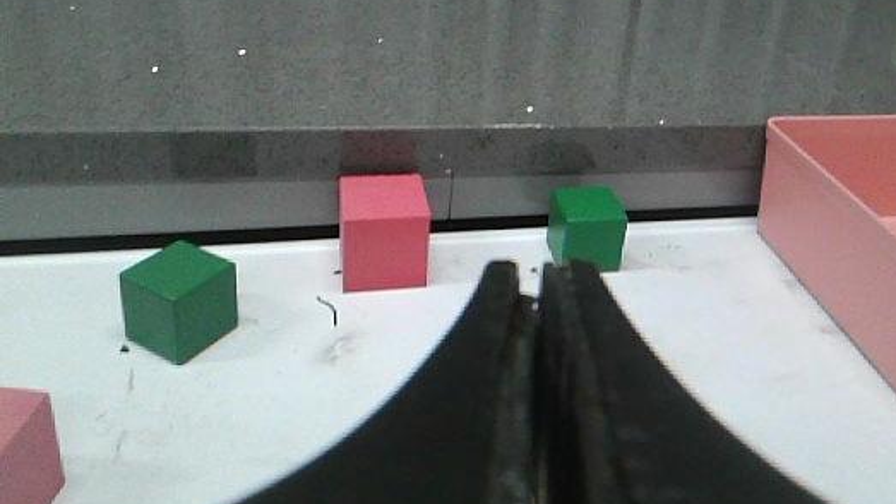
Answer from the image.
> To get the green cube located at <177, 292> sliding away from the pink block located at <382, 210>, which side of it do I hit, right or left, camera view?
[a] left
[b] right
[b] right
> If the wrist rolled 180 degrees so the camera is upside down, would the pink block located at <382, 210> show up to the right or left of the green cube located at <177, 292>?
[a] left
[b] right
[a] left
